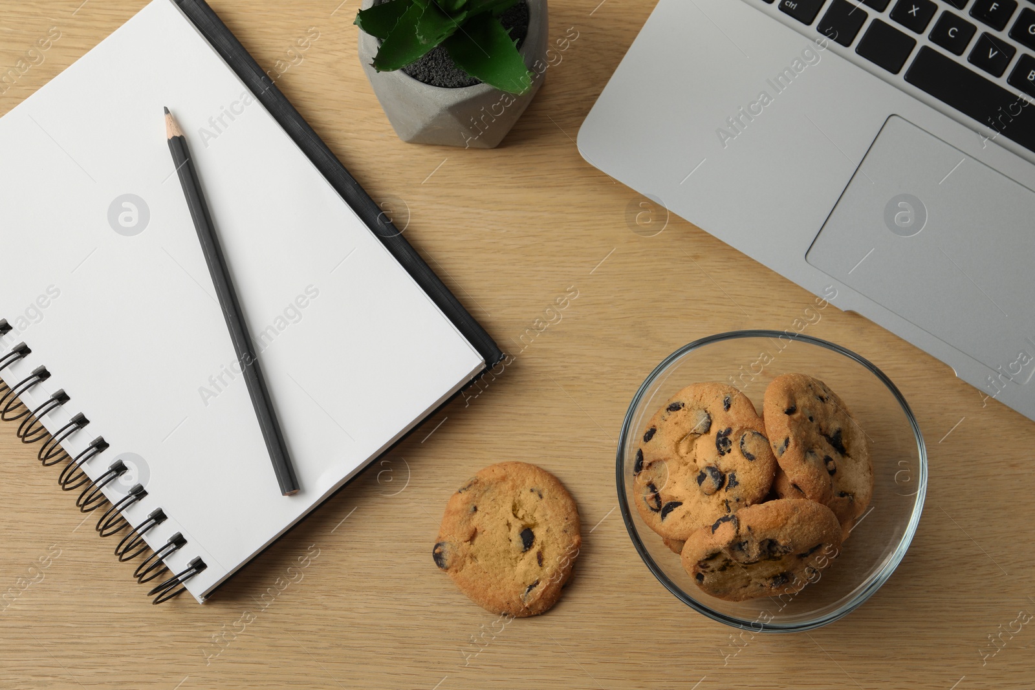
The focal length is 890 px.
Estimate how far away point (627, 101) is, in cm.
38.8
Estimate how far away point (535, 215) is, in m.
0.409
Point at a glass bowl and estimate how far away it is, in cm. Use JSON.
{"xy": [886, 455], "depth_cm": 37.9}
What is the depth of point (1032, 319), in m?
0.374
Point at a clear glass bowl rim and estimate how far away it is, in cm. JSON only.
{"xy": [874, 581], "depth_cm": 36.6}
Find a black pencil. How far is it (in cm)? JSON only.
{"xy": [233, 310], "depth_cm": 39.4}
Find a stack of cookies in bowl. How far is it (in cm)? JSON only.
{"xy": [753, 483], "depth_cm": 34.4}
